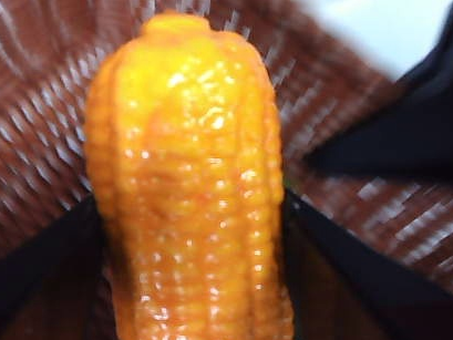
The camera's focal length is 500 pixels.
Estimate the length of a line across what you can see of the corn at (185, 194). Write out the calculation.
Real size ≈ 4.4 cm
Edge pixels: (96, 200), (282, 188)
Apparent size = √((282 − 96)² + (200 − 188)²) = 186 px
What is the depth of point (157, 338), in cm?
11.3
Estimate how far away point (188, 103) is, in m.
0.108
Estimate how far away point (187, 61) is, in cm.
11.0
